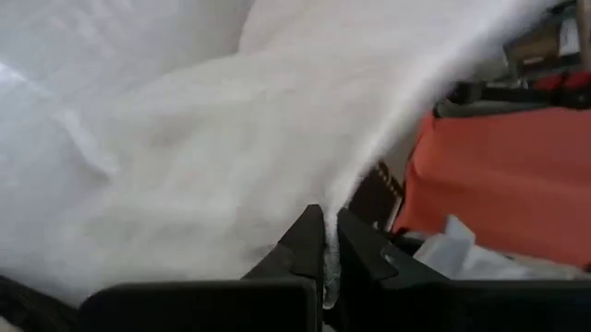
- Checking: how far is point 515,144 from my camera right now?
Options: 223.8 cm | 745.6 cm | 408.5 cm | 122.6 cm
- 223.8 cm
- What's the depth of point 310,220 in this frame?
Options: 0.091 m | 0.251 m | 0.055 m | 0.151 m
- 0.091 m
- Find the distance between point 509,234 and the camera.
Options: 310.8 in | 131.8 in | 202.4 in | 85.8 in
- 85.8 in
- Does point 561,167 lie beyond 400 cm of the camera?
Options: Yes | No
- No
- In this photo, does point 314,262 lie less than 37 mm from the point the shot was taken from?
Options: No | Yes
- No
